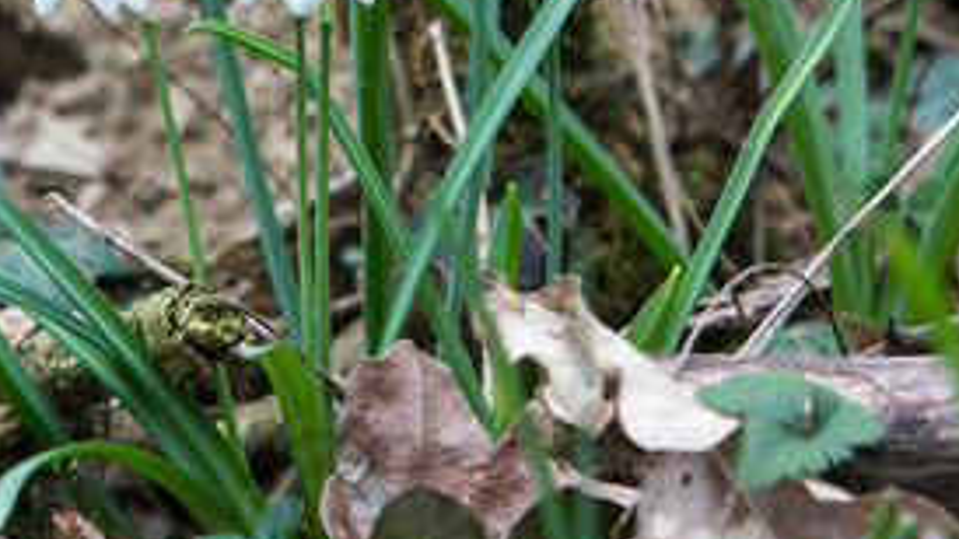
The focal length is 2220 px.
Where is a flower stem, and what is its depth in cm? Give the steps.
Position in the image: (187, 215)
Edge pixels: (145, 15), (243, 460)
Span in pixels = sqrt((243 - 145)**2 + (460 - 15)**2) = 456 px
Real span ~ 10.1 cm
Distance from the camera = focal length * real span / span in pixels = 2220 * 10.1 / 456 = 49.2 cm
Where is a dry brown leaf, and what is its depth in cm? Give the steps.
Position in the image: (600, 372)
Edge pixels: (488, 295), (715, 446)
Span in pixels = sqrt((715 - 488)**2 + (446 - 295)**2) = 273 px
Real span ~ 5.5 cm
Distance from the camera = focal length * real span / span in pixels = 2220 * 5.5 / 273 = 44.7 cm
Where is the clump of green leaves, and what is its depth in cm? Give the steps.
Position in the image: (789, 425)
Edge pixels: (698, 397), (876, 439)
Span in pixels = sqrt((876 - 698)**2 + (439 - 397)**2) = 183 px
Real span ~ 3.4 cm
Distance from the camera = focal length * real span / span in pixels = 2220 * 3.4 / 183 = 41.2 cm
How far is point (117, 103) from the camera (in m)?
0.805
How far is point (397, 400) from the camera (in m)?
0.475
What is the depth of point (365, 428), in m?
0.474
